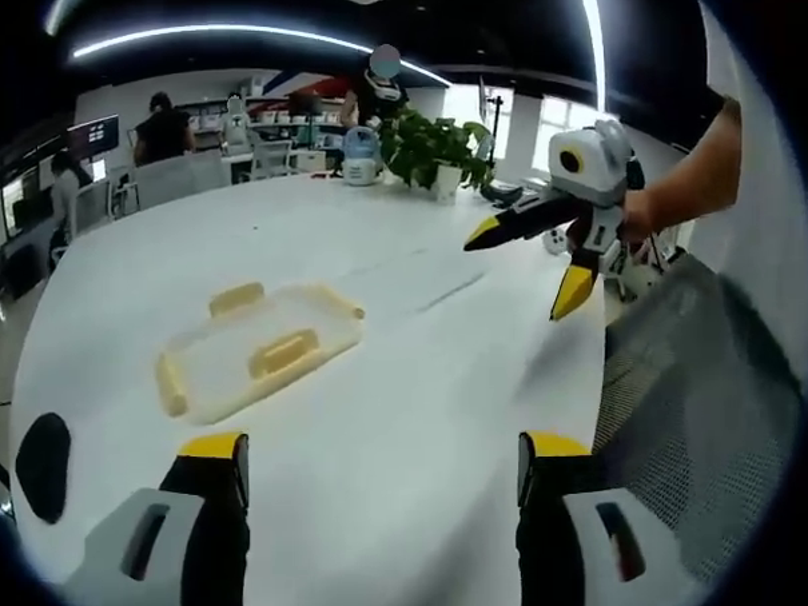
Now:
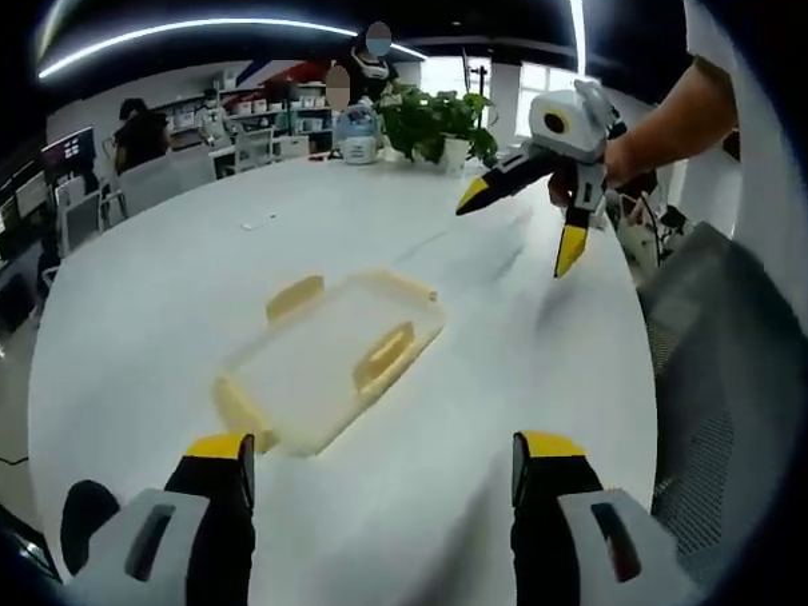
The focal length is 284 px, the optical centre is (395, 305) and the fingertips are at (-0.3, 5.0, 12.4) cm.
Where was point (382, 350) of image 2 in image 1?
[276, 349]
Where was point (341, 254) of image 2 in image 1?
[307, 266]
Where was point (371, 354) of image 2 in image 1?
[266, 351]
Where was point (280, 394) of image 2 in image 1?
[202, 375]
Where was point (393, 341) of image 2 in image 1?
[289, 343]
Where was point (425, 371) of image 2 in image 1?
[323, 377]
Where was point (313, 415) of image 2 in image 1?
[219, 396]
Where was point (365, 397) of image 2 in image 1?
[260, 387]
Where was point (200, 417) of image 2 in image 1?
[143, 383]
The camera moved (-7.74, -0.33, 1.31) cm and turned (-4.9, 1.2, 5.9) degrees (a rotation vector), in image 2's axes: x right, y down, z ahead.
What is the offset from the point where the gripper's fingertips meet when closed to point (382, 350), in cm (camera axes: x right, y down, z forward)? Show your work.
Match in image 1: (276, 349)
Lens distortion: too large to triangulate
Estimated depth ≈ 17.5 cm
Right of the camera = (x − centre x) × depth ÷ focal length = (382 − 395) × 17.5 ÷ 284 = -0.8 cm
Down from the camera = (y − centre y) × depth ÷ focal length = (350 − 305) × 17.5 ÷ 284 = 2.8 cm
From the fingertips = (right, down, depth) − fingertips = (-0.8, 2.8, 17.5) − (-0.3, 5.0, 12.4) = (-0.5, -2.2, 5.1) cm
Between the fingers? no
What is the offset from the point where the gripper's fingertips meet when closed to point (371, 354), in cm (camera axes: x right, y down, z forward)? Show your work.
Match in image 1: (266, 351)
Lens distortion: too large to triangulate
Estimated depth ≈ 17.0 cm
Right of the camera = (x − centre x) × depth ÷ focal length = (371 − 395) × 17.0 ÷ 284 = -1.4 cm
Down from the camera = (y − centre y) × depth ÷ focal length = (354 − 305) × 17.0 ÷ 284 = 2.9 cm
From the fingertips = (right, down, depth) − fingertips = (-1.4, 2.9, 17.0) − (-0.3, 5.0, 12.4) = (-1.1, -2.1, 4.6) cm
Between the fingers? no
